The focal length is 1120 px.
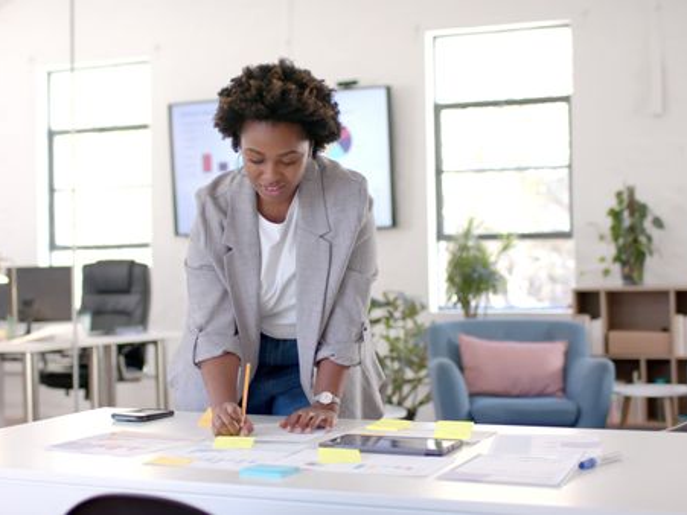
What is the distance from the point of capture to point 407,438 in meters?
2.00

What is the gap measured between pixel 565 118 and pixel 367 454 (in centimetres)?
596

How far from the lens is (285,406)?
2.51m

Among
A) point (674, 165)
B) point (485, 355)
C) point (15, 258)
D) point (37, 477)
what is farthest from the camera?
point (15, 258)

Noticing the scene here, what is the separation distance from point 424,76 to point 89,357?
2964 millimetres

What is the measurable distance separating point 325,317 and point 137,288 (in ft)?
14.7

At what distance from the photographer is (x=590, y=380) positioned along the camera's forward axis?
17.8 ft

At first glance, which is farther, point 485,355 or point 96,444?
point 485,355

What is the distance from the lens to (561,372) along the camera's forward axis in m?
5.76

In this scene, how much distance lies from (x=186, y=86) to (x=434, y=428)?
6.21m

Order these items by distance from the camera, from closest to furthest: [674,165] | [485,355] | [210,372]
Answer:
[210,372] < [485,355] < [674,165]

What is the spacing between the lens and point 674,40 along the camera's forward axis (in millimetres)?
7131

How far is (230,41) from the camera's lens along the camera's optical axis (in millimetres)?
7927

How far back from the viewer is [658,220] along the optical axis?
23.0 ft

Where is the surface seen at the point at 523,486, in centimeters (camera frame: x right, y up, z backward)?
(24, -31, -154)

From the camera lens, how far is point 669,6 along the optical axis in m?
7.13

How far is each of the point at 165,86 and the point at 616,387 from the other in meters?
3.90

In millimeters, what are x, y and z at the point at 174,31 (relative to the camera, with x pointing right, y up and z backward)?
(-1224, 1639, -8074)

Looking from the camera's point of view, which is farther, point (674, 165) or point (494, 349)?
point (674, 165)

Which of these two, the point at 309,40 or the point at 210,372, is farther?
the point at 309,40

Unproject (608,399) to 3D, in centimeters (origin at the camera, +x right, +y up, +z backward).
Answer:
(126, -68, -540)

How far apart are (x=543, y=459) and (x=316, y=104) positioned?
3.10 ft

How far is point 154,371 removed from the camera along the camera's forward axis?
7.11 meters
